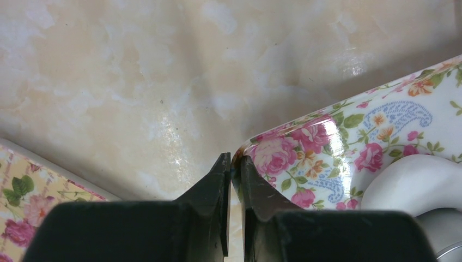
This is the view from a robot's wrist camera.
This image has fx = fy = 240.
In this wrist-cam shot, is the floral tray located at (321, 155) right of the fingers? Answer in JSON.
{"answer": true}
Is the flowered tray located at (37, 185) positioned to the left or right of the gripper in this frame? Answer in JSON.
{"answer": "left"}
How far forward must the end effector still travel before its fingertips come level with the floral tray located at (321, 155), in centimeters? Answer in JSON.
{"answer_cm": 0.5}
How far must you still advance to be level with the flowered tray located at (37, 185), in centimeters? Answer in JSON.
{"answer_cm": 1.1}
